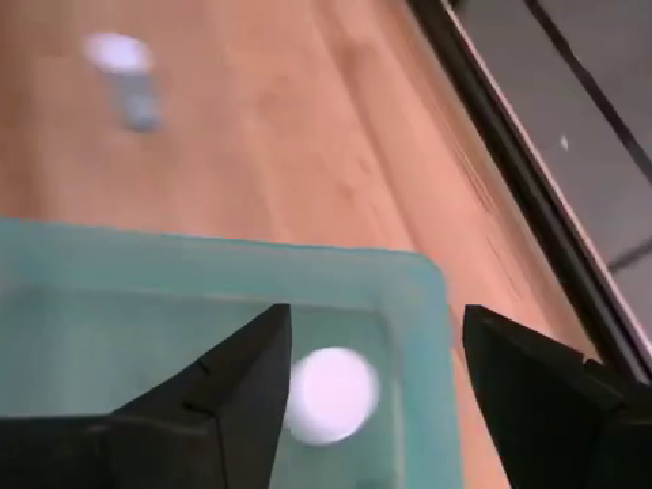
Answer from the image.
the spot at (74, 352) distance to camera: 23.9 cm
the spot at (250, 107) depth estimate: 33.0 cm
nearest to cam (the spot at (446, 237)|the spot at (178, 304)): the spot at (178, 304)
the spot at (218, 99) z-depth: 32.9 cm
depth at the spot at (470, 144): 34.3 cm
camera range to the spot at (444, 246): 29.9 cm
